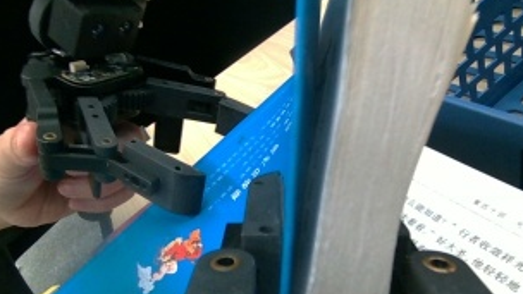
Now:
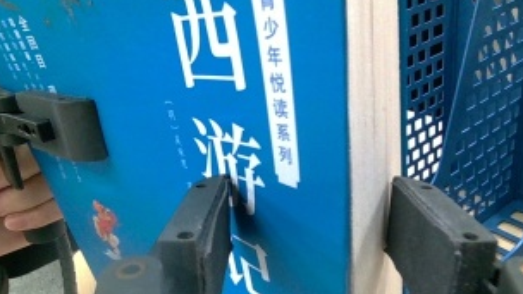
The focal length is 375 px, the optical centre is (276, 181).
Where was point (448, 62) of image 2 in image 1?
out of view
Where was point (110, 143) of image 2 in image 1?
moved
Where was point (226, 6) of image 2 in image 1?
out of view
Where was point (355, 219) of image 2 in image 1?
moved
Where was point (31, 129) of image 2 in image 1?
moved
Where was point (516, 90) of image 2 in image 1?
out of view
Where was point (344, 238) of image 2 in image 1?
moved
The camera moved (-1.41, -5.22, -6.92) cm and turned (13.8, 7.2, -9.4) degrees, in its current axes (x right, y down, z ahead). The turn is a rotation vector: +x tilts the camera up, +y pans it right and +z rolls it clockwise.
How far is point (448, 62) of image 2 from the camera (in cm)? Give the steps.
Match in image 1: out of view, so can't triangulate
Depth by eye ≈ 40.3 cm
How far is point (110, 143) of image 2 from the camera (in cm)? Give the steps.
Match in image 1: it moved, so can't triangulate
Depth by eye ≈ 14.1 cm
